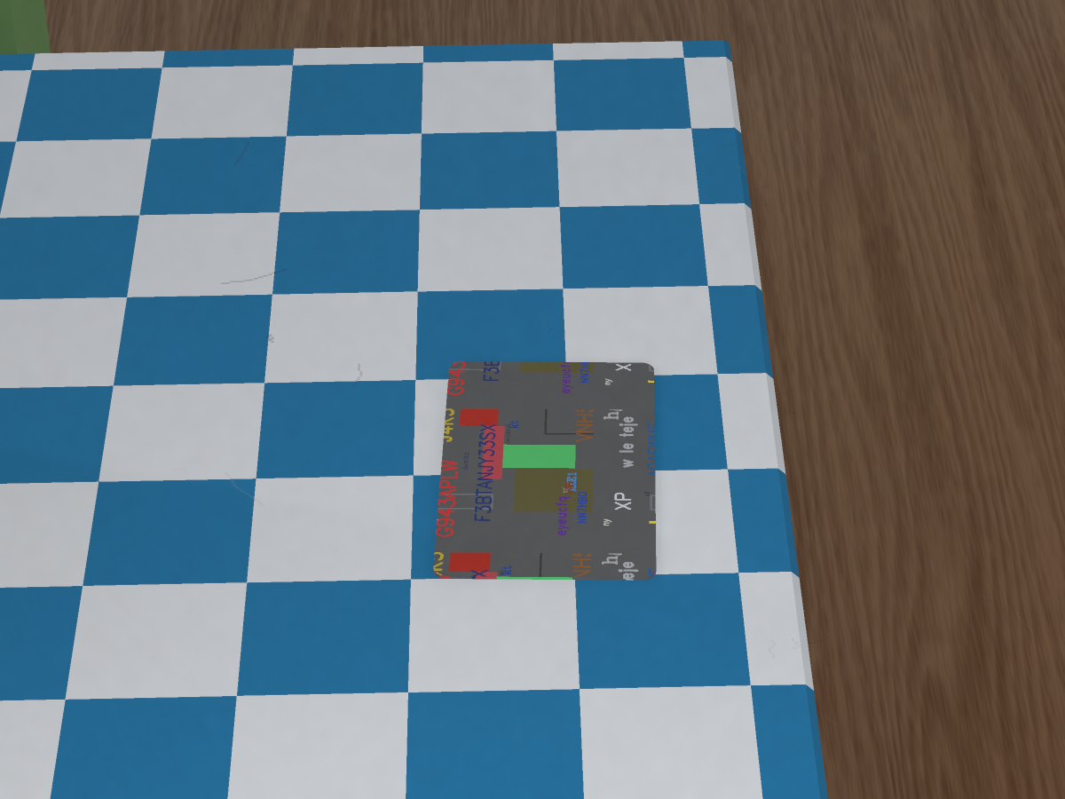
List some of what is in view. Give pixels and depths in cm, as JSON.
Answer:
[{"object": "card", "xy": [548, 472], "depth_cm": 76.1}]

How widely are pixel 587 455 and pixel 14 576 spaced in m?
0.15

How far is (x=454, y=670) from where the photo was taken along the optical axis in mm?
705

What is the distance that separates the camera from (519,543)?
739 millimetres

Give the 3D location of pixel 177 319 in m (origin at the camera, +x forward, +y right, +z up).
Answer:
(0.816, -0.096, 0.022)

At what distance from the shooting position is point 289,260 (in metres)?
0.84

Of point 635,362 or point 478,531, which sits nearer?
point 478,531

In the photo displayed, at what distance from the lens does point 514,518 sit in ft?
2.45

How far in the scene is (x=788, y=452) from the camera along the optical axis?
2.26 metres

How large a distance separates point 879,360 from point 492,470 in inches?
63.33

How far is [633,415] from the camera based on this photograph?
0.78 meters

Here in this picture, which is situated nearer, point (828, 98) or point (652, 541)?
point (652, 541)

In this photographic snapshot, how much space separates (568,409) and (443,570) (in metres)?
0.07

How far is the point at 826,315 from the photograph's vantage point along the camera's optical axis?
2.39 meters

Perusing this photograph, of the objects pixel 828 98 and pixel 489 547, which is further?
pixel 828 98

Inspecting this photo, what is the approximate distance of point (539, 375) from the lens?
2.600 ft

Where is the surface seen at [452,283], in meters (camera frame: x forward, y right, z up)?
(0.827, -0.022, 0.032)
